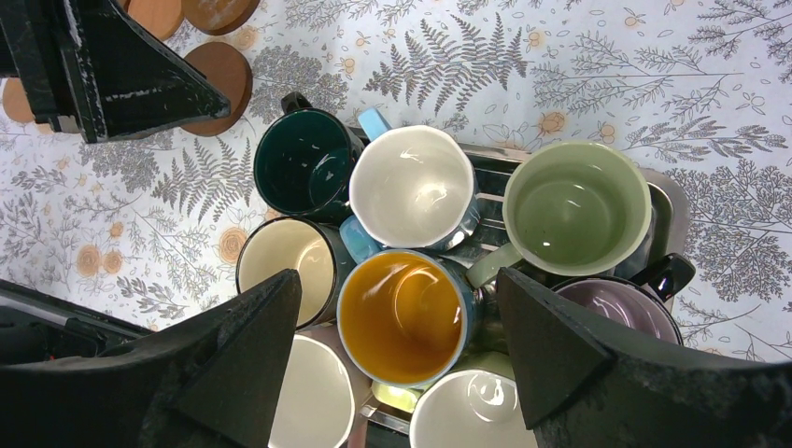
Is the gripper's right side, from the camera's view, the side facing the mauve mug @ (625, 301)?

Yes

Suppose the mauve mug @ (625, 301) gets flicked horizontally so it crosses the whole picture before leaving. Does it go right or left?

Left

If y coordinates were measured upward from the bottom edge of the photo, which of the pale green cup @ (575, 198) or the mauve mug @ (625, 301) would have the smaller y?

The mauve mug

